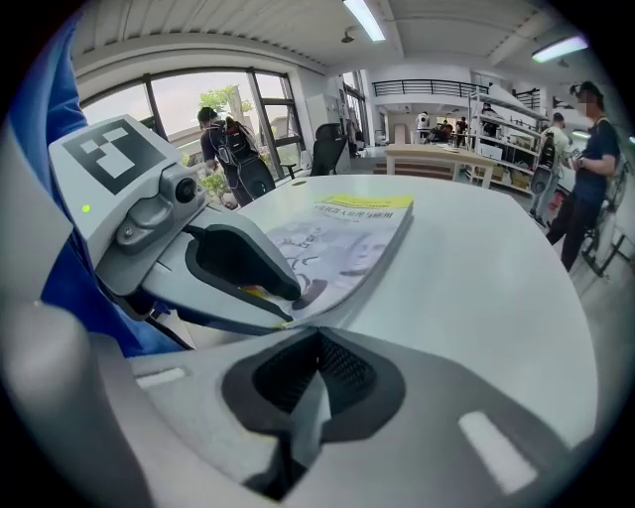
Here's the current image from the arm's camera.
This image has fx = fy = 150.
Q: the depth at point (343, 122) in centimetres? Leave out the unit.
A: 275.6
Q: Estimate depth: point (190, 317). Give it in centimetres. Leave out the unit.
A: 6.8
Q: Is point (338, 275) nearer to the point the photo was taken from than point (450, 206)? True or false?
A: True
